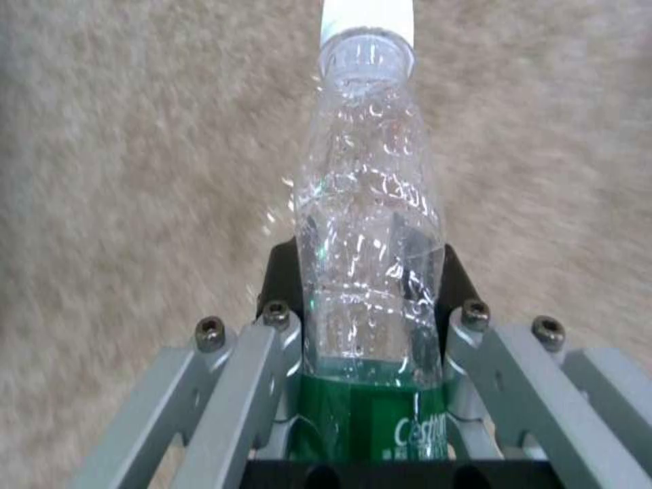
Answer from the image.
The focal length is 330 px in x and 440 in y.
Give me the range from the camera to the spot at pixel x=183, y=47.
Around 21.8 centimeters
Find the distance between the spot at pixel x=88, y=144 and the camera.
Around 20.7 centimeters
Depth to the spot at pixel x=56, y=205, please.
Around 20.0 centimeters
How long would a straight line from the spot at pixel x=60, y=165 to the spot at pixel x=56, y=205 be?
Around 1.9 centimeters
